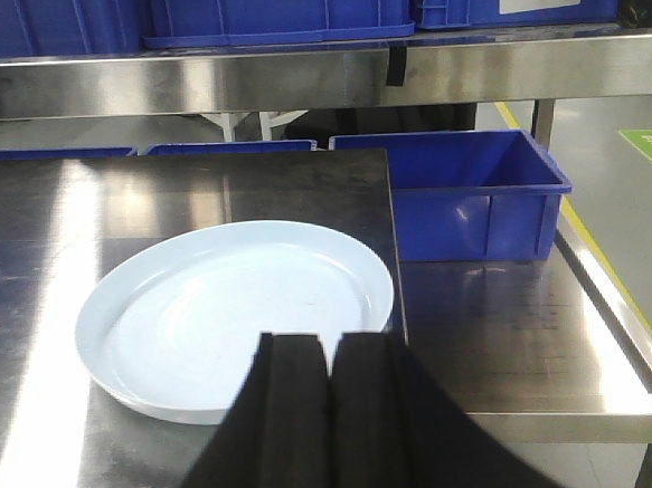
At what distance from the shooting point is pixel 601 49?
508 millimetres

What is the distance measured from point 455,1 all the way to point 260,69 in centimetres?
25.1

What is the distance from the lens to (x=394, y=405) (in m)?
0.092

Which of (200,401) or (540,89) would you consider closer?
(200,401)

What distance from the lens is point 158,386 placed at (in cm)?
30.4

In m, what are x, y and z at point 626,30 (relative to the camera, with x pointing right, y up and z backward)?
(0.292, 0.208, -0.534)

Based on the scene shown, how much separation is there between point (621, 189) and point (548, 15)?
1822mm

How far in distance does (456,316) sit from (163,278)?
2.281 ft

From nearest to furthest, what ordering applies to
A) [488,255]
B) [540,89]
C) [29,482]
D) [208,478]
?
1. [208,478]
2. [29,482]
3. [540,89]
4. [488,255]

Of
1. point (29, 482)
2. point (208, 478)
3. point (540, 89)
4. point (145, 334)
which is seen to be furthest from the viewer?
point (540, 89)

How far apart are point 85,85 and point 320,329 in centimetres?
43.2

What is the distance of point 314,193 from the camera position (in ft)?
1.661

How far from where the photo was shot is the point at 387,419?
0.090 m

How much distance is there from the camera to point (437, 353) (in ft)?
2.964

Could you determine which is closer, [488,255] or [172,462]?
[172,462]

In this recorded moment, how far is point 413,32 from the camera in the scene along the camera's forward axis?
67.9 cm

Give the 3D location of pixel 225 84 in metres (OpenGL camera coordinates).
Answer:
(-0.105, 0.168, -0.574)

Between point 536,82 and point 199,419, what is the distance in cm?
43.7

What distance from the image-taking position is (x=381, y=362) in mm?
103

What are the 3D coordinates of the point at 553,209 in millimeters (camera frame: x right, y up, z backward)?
(430, 66, -1053)

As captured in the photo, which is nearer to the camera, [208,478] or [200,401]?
[208,478]

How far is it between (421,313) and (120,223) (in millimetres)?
640

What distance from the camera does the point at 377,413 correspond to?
91mm
